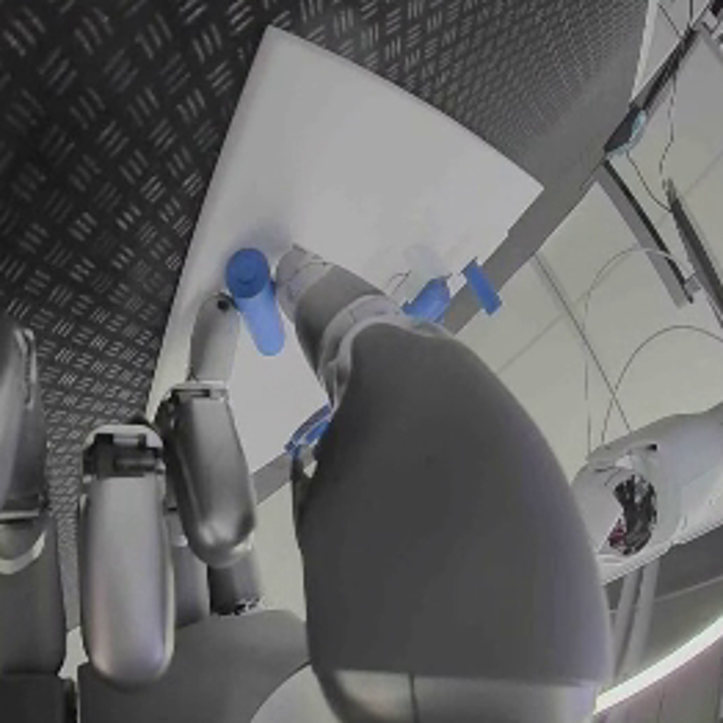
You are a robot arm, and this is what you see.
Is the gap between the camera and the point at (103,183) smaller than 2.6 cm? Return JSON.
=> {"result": false}
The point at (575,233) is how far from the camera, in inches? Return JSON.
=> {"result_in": 60.4}
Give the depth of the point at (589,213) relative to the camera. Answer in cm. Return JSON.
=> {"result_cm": 147.6}
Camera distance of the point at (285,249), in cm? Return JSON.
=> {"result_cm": 12.4}
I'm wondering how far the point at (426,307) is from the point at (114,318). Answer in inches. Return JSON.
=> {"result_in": 6.8}
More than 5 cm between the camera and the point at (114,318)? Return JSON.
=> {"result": true}
